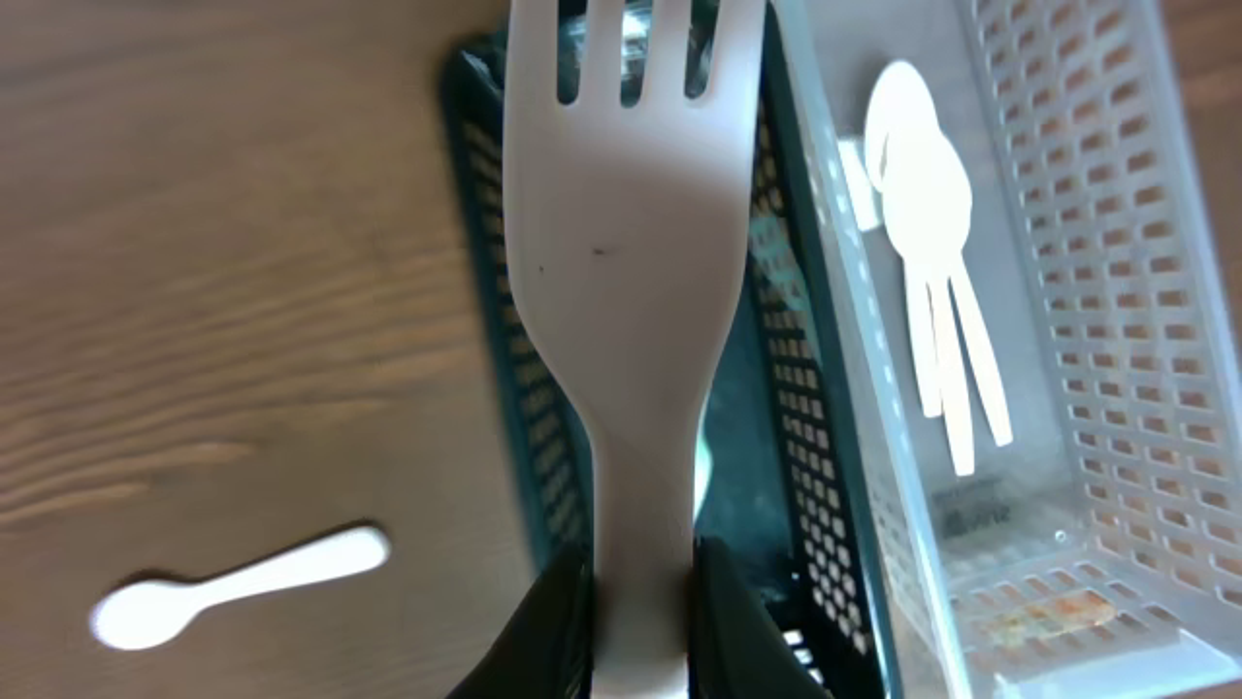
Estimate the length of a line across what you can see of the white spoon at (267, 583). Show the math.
Physical size ≈ 16.2 cm
Edge pixels: (91, 628), (387, 554)
Size in pixels = √((387 − 91)² + (628 − 554)²) = 305 px
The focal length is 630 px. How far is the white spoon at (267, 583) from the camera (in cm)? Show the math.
Distance = focal length × physical size / size in pixels = 630 × 16.2 / 305 = 33.5 cm
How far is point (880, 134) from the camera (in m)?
0.302
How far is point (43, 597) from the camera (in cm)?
32.7
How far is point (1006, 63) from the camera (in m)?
0.285
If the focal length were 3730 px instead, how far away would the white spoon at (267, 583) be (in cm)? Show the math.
Distance = focal length × physical size / size in pixels = 3730 × 16.2 / 305 = 198.1 cm
